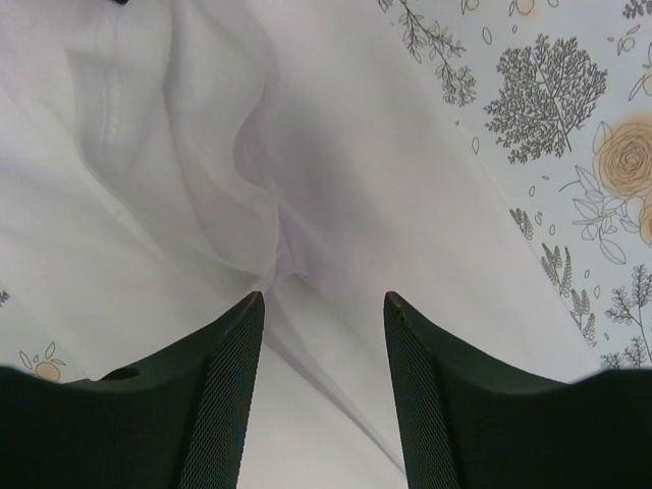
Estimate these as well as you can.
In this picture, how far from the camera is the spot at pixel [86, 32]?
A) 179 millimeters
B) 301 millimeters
A) 179 millimeters

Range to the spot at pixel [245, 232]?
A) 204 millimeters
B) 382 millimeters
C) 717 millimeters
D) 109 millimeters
A) 204 millimeters

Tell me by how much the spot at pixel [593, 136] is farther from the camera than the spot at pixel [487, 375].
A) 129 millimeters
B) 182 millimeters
A) 129 millimeters

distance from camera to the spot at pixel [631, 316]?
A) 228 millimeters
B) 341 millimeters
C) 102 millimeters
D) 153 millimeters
A) 228 millimeters

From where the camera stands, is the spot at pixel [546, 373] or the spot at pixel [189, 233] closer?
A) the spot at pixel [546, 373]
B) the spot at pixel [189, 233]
B) the spot at pixel [189, 233]

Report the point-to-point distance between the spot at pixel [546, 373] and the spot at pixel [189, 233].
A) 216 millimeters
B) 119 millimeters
A) 216 millimeters

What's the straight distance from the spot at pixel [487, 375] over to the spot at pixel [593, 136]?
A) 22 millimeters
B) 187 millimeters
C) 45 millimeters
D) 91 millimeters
B) 187 millimeters

